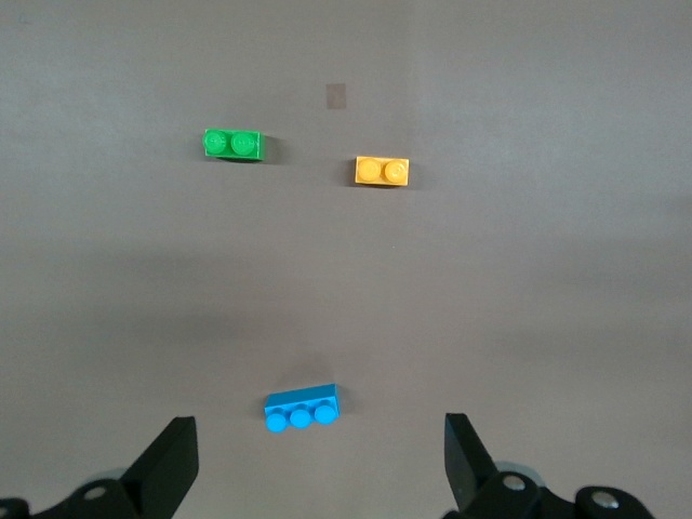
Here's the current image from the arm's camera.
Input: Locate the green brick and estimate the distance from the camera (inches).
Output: <233, 144>, 19 inches
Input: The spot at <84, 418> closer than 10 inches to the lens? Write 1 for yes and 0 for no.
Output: 0
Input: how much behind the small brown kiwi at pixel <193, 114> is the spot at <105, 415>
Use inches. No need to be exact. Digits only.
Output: small brown kiwi not visible
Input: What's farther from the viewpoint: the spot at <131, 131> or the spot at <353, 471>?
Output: spot at <353, 471>
